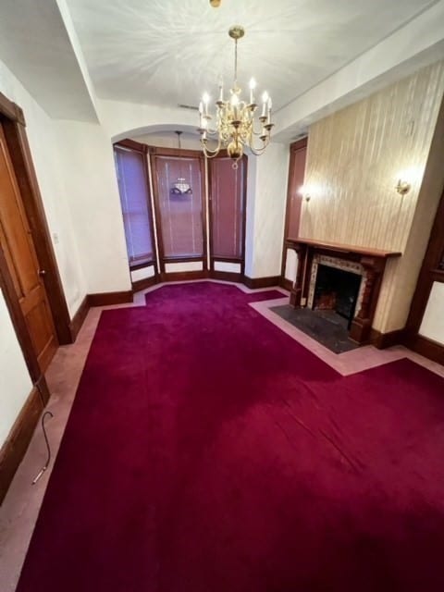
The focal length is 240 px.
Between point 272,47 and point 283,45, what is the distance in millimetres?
102

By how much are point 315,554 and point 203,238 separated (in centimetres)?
501

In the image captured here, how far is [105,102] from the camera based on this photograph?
3330 millimetres

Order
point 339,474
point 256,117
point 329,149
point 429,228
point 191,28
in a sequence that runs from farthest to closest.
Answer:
point 256,117, point 329,149, point 429,228, point 191,28, point 339,474

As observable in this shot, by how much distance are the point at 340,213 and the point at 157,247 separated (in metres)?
3.55

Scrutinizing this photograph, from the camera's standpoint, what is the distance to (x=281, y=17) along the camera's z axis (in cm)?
194

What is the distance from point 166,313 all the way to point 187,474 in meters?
2.56

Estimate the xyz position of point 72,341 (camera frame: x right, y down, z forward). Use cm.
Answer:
(-181, 56, 295)

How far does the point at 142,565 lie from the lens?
1.11 meters

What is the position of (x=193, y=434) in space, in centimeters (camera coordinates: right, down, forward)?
(-20, 100, 176)

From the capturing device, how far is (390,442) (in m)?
1.71

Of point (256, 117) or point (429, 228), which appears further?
point (256, 117)

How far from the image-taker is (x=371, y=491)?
55.3 inches

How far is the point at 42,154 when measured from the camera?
2.76m

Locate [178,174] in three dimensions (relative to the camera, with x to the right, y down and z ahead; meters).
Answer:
(-0.89, -2.46, 4.92)

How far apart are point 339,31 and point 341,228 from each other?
1.85 m

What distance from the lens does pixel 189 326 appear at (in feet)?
11.2

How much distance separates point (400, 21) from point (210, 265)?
4281mm

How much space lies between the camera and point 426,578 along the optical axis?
1.07 meters

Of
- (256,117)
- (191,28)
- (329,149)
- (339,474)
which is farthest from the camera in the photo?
(256,117)

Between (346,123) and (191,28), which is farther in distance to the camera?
(346,123)

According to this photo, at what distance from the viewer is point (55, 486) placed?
1.42 meters

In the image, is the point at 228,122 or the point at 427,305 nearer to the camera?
the point at 228,122
